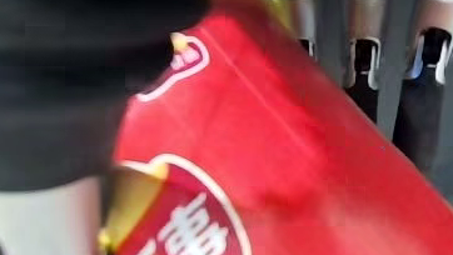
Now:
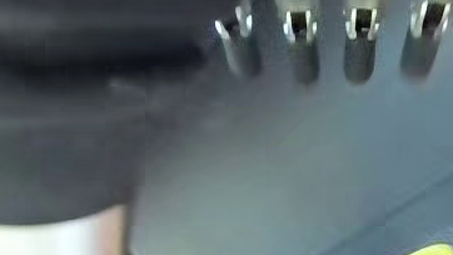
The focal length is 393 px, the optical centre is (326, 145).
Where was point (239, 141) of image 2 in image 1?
hidden
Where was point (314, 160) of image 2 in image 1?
hidden
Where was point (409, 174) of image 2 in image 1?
out of view
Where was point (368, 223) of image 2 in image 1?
out of view
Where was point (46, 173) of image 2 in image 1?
on the gripper
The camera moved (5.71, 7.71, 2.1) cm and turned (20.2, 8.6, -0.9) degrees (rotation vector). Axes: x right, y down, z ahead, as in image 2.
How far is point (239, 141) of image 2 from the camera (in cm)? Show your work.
In image 1: hidden, so can't triangulate
Estimated depth ≈ 43.2 cm
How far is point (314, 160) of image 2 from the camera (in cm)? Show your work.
In image 1: hidden, so can't triangulate
Estimated depth ≈ 40.3 cm
